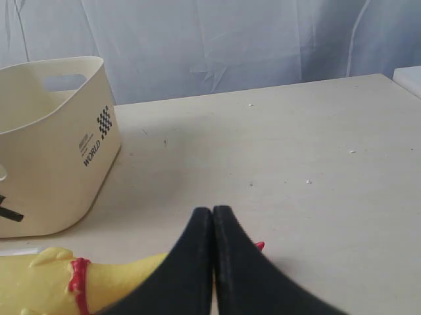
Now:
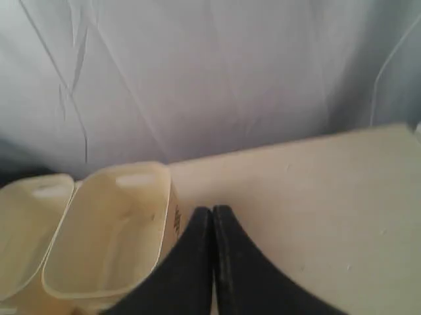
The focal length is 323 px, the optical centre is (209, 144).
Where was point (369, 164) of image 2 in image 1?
[344, 98]
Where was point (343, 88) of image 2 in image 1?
[318, 35]
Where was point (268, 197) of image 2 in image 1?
[229, 123]
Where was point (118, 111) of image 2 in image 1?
[69, 42]
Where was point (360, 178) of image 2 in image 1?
[335, 108]
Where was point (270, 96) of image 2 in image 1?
[241, 38]
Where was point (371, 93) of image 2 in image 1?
[347, 45]
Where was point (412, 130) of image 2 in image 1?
[391, 77]
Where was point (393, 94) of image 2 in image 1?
[370, 48]
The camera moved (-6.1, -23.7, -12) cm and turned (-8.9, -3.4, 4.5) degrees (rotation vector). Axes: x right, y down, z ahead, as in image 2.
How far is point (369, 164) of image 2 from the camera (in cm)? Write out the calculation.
In image 1: (344, 98)
Lens distortion: small
With the camera's turn undone = (344, 98) rotated by (8.9, 3.4, -4.5) degrees = (367, 31)
Shift in y = 31 − 164 = -133 px
Pixels from centre = 31 − 144 = -113 px
Depth = (focal length × move down − pixels from centre × move ahead) / shift = (323 × (-23.7) − (-113) × (-12)) / (-133) = (-7655.1 − 1356) / (-133) = -9011.1 / (-133) = 67.8 cm
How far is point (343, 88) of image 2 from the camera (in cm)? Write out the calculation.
In image 1: (318, 35)
Lens distortion: small
With the camera's turn undone = (318, 35) rotated by (8.9, 3.4, -4.5) degrees = (337, -38)
Shift in y = -38 − 88 = -126 px
Pixels from centre = -38 − 144 = -182 px
Depth = (focal length × move down − pixels from centre × move ahead) / shift = (323 × (-23.7) − (-182) × (-12)) / (-126) = (-7655.1 − 2184) / (-126) = -9839.1 / (-126) = 78.1 cm
